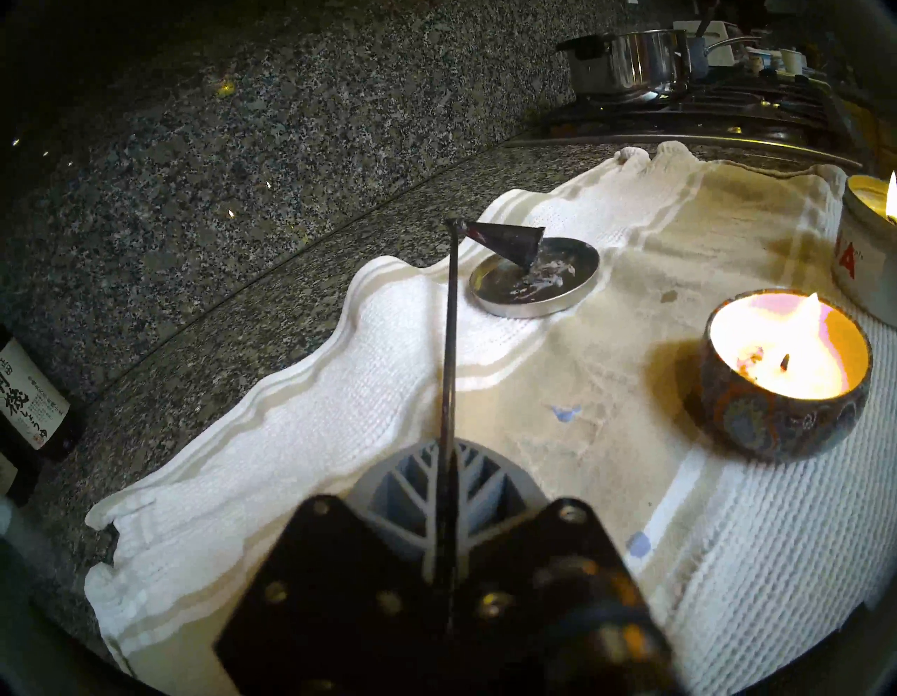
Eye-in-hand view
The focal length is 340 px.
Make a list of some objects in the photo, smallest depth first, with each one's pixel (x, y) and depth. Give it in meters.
1. white beige towel: [744, 566], 0.078 m
2. round metal lid: [564, 271], 0.209 m
3. stainless steel pot: [645, 65], 0.409 m

